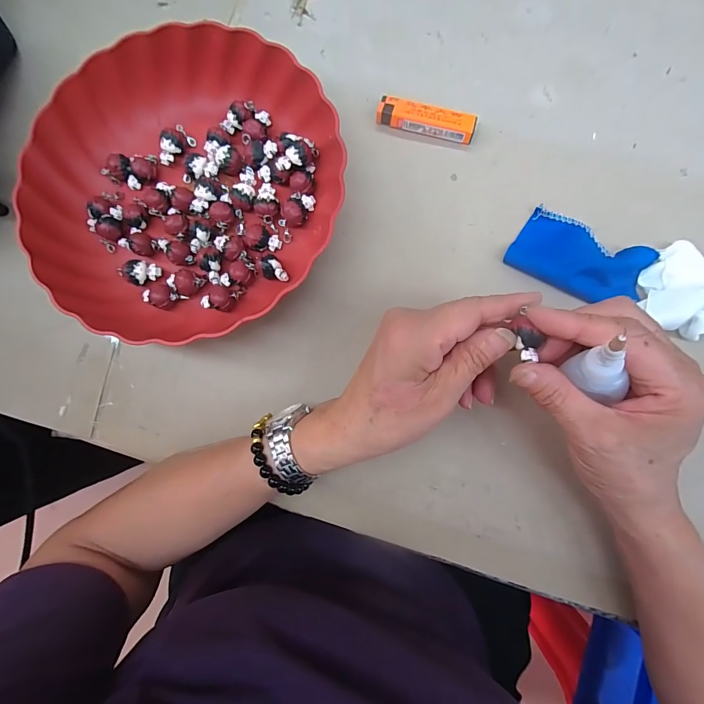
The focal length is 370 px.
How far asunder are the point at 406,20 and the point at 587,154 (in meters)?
0.200

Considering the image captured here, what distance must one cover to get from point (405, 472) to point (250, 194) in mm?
253

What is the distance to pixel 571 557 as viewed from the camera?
273mm

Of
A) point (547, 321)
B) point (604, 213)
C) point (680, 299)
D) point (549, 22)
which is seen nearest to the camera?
point (547, 321)

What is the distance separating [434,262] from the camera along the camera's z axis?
0.298 metres

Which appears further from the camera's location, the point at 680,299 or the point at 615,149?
the point at 615,149

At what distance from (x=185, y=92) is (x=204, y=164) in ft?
0.241

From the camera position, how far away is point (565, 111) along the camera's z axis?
31.1 cm

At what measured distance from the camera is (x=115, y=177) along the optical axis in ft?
1.049

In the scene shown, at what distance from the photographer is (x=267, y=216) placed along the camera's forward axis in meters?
0.299

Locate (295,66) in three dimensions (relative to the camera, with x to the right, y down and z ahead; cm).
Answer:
(-4.1, -21.0, 27.4)

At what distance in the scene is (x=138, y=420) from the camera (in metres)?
0.310

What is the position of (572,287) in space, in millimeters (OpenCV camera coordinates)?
(162, -47, 273)

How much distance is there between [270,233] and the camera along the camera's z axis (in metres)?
0.305

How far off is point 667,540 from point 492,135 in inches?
12.22

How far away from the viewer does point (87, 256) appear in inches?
12.00

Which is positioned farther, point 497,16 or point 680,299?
point 497,16

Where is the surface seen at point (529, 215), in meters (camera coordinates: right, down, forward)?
(0.141, -0.108, 0.295)

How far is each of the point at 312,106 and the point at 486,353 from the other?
0.228 m

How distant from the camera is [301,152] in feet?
0.941

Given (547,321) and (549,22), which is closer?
(547,321)

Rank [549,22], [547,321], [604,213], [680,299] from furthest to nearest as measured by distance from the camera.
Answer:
1. [549,22]
2. [604,213]
3. [680,299]
4. [547,321]
